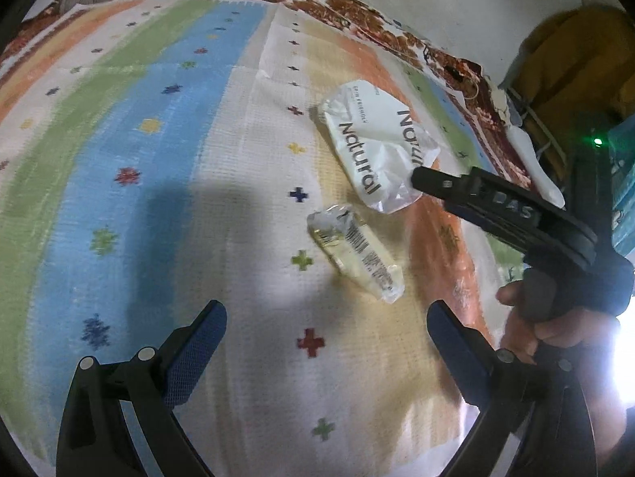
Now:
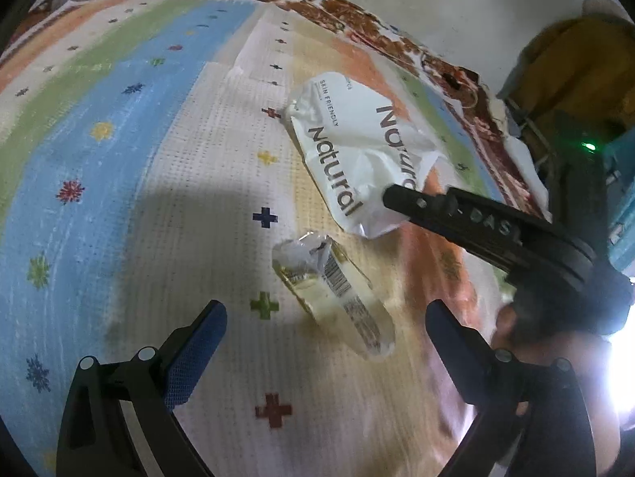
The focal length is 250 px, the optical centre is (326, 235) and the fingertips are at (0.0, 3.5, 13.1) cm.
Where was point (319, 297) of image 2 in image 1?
[344, 253]
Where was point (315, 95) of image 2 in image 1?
[348, 97]
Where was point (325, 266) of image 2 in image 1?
[348, 229]
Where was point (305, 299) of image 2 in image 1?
[333, 255]
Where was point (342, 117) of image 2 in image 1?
[370, 116]
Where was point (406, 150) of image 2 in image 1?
[418, 144]
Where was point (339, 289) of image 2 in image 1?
[359, 247]
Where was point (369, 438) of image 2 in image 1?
[385, 373]
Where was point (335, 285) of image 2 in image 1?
[356, 244]
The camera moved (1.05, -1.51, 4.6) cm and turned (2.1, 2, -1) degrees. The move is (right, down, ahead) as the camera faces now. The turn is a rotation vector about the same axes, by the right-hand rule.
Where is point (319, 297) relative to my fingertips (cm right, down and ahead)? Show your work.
Match in image 1: (344, 253)
Lens distortion: small
Corrected for the turn = (344, 253) rotated by (-2.1, -2, 1) degrees = (335, 262)
Disparity in y = 262 - 297 = -35 px
Pixels from centre = 262 - 235 = 27 px
Depth = (focal length × move down - pixels from centre × move ahead) / disparity = (250 × (-1.51) - 27 × 4.6) / (-35) = (-377.5 - 124.2) / (-35) = -501.7 / (-35) = 14.3 cm
Right of the camera ≈ -0.4 cm
Down from the camera ≈ 3.7 cm
From the fingertips = (right, down, depth) - fingertips = (-0.4, 3.7, 14.3) - (0.0, 3.5, 13.1) = (-0.4, 0.2, 1.2) cm
Between the fingers? maybe
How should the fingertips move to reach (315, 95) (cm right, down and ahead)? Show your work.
Match in image 1: (348, 97)
Lens distortion: too large to triangulate
Depth by eye ≈ 17.7 cm
Right of the camera ≈ -0.9 cm
Down from the camera ≈ -11.2 cm
From the fingertips = (right, down, depth) - fingertips = (-0.9, -11.2, 17.7) - (0.0, 3.5, 13.1) = (-0.9, -14.7, 4.6) cm
Between the fingers? no
